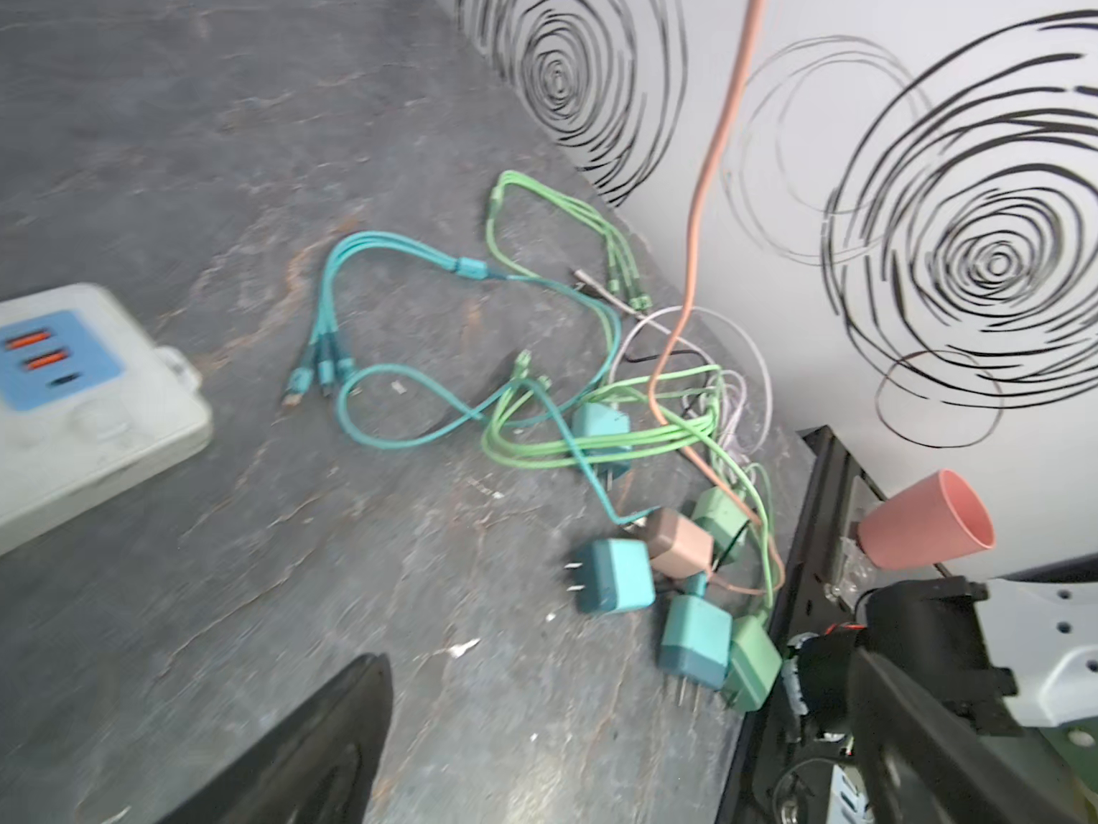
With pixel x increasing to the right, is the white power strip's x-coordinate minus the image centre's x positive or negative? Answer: Negative
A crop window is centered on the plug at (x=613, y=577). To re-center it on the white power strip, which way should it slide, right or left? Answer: Left
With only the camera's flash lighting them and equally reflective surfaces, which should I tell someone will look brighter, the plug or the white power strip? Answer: The white power strip
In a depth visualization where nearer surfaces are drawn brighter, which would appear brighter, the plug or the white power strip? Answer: The white power strip
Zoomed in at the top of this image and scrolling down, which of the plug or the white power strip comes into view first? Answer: The white power strip
